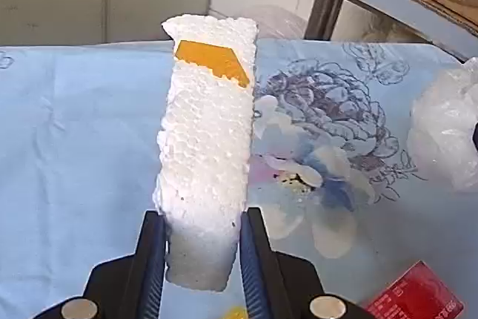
Operator: For a time-of-flight sensor at the lens, would the red packet at (415, 300) or the long white foam block at (208, 141) return its echo earlier? Answer the red packet at (415, 300) or the long white foam block at (208, 141).
Robot: the long white foam block
Operator: To slide the red packet at (415, 300) toward the long white foam block at (208, 141), which way should I push it, left or right, from the camera's view?
Robot: left
Operator: If the red packet at (415, 300) were shoved straight away from the long white foam block at (208, 141), which way would it slide in the camera's view, right or left?
Robot: right
Operator: Using a heat-style depth colormap where near is light and far is dark, would the long white foam block at (208, 141) or the red packet at (415, 300) be the darker patch? Answer the long white foam block at (208, 141) or the red packet at (415, 300).
Robot: the red packet
